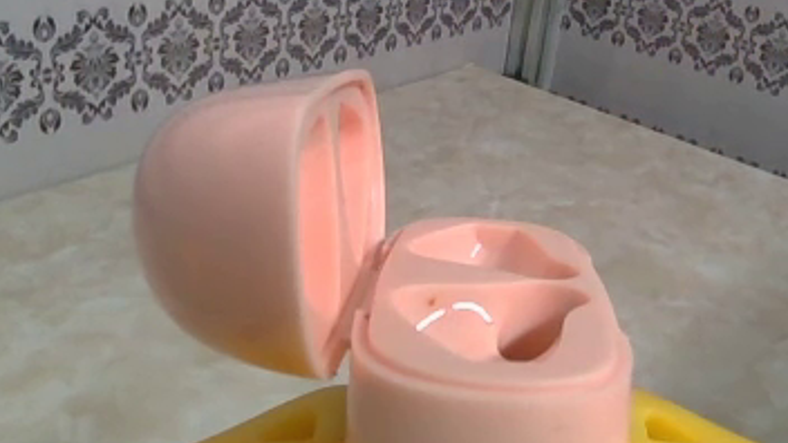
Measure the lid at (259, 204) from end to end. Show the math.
Physical size ≈ 2.3 cm
Opposite edges: (259, 86), (259, 365)
Size in the image = 365 - 86 = 279 px
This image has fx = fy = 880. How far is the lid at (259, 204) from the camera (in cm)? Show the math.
Distance = focal length · physical size / size in the image = 880 · 2.3 / 279 = 7.3 cm
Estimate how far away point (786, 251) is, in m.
0.568
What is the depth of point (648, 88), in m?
0.833
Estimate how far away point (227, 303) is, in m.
0.070
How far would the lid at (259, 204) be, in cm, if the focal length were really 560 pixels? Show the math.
Distance = focal length · physical size / size in the image = 560 · 2.3 / 279 = 4.6 cm
